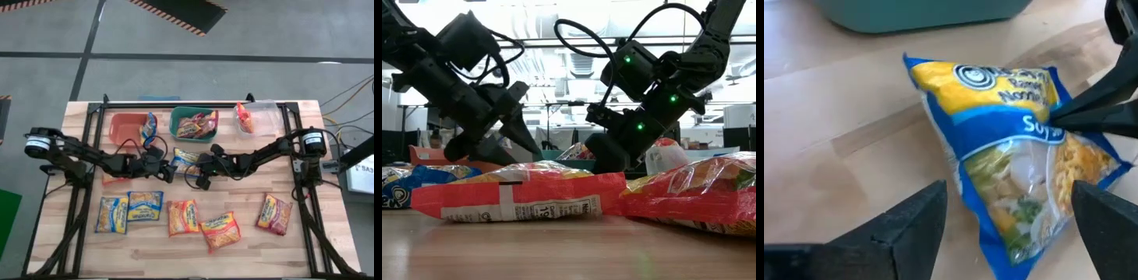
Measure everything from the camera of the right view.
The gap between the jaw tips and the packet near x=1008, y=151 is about 0.028 m.
